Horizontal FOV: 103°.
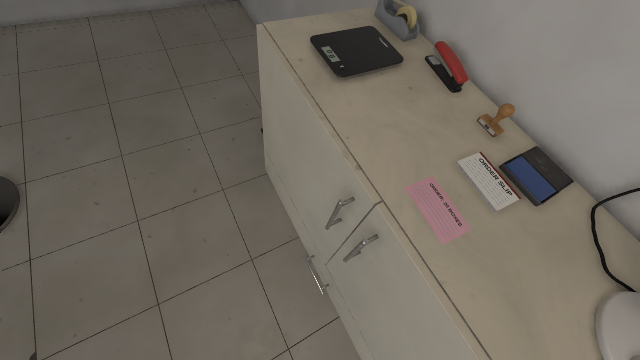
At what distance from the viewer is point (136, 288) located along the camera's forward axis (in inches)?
42.95

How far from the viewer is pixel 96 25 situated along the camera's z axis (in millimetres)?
1832

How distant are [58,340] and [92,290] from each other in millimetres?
181

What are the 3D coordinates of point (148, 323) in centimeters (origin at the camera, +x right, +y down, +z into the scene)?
(-69.2, 57.9, 103.9)

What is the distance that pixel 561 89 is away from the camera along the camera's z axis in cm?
56.7

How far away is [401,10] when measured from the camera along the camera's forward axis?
758 mm

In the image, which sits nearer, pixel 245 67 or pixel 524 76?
pixel 524 76

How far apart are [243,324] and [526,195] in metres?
1.10

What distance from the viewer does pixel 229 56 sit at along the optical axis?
1.88 m

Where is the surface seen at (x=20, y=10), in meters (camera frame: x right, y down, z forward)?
(-1.949, -1.103, 1.676)

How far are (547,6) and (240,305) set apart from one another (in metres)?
1.35

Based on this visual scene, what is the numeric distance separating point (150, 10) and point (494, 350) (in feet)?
9.05

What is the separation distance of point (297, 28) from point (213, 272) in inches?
41.00

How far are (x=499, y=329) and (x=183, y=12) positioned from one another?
2.66 m

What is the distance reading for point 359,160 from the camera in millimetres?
536

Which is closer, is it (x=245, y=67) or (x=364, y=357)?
(x=364, y=357)

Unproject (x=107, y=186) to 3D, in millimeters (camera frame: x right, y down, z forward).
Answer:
(-1060, 32, 1284)

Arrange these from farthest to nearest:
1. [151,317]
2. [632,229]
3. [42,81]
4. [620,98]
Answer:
[42,81] > [151,317] > [632,229] > [620,98]

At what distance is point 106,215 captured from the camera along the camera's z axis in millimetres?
1216

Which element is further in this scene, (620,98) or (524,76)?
(524,76)

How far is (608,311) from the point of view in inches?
17.28

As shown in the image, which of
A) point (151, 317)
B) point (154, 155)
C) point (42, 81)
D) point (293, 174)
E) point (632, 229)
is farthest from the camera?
point (42, 81)

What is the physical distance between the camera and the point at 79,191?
49.28 inches
